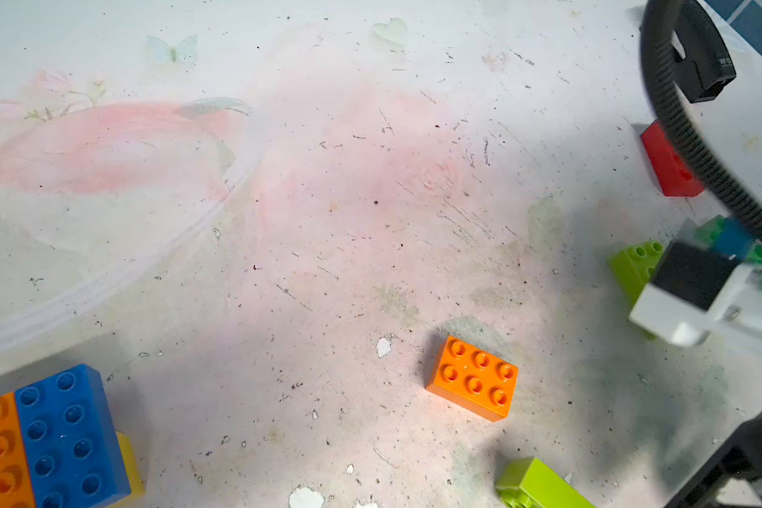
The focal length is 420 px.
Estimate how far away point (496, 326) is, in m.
0.288
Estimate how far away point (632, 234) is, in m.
0.334
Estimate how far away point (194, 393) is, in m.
0.247
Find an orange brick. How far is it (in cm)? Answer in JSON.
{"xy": [474, 380], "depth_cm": 24.9}
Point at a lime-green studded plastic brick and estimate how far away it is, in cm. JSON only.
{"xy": [532, 489], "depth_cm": 22.6}
